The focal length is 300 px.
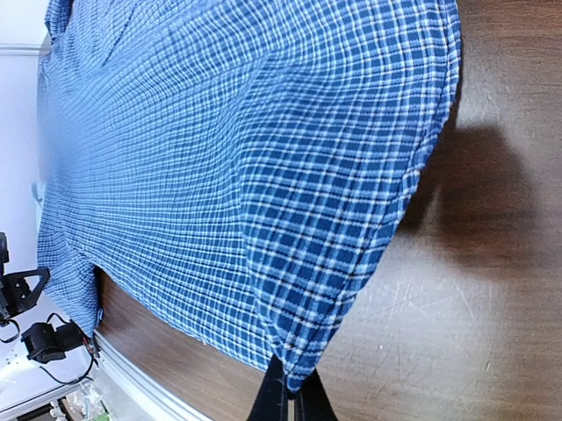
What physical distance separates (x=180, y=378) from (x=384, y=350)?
0.26 metres

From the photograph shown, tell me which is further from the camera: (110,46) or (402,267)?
(110,46)

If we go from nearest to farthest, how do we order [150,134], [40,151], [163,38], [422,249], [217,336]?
1. [422,249]
2. [217,336]
3. [163,38]
4. [150,134]
5. [40,151]

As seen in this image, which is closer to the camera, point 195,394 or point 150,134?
point 150,134

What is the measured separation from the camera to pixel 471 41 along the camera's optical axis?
96 millimetres

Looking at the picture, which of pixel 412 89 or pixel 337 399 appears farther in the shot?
pixel 337 399

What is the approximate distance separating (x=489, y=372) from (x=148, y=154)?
28.5 cm

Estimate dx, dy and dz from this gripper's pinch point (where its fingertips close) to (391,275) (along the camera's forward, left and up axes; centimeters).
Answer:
(4.5, -5.0, 2.2)

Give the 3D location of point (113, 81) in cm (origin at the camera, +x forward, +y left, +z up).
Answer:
(24.5, 17.1, 12.8)

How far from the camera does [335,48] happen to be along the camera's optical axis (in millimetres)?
125

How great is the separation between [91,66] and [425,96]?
0.37 m

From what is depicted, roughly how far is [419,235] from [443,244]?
1.2cm

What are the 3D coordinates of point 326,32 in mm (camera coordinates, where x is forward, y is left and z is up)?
(125, -20, 85)

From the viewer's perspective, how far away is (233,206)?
0.17 m

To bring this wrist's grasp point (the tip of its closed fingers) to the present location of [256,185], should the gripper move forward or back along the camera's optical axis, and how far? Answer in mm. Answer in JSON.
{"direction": "forward", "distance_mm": 21}

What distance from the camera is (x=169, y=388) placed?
1.062ft

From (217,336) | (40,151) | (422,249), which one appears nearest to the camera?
(422,249)

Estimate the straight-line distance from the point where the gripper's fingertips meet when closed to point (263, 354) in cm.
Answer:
4.6

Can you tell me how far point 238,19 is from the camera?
0.493 feet

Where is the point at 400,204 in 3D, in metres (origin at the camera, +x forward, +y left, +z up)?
(0.095, -0.039, 0.001)

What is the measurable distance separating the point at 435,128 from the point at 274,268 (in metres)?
0.08

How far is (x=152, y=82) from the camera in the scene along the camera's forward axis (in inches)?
8.24

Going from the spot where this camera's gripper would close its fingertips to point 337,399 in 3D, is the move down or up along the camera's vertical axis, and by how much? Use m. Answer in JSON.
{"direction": "down", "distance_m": 0.073}

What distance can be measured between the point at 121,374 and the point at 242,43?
575 millimetres

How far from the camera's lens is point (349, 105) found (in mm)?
119

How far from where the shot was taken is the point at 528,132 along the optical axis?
91 mm

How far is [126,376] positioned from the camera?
427mm
